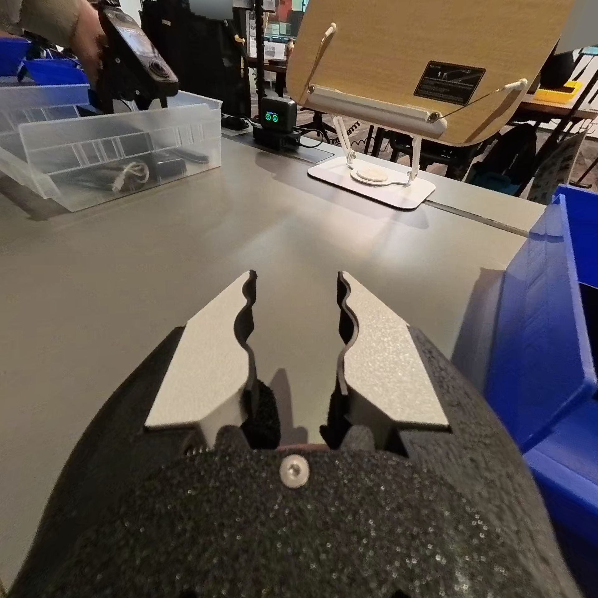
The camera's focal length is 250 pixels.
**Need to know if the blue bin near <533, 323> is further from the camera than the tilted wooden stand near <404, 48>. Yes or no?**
no

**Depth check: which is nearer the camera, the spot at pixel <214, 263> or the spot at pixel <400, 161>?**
the spot at pixel <214, 263>

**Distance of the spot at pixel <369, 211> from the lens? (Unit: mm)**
~411 millimeters

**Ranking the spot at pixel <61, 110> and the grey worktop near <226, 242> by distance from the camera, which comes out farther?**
the spot at pixel <61, 110>

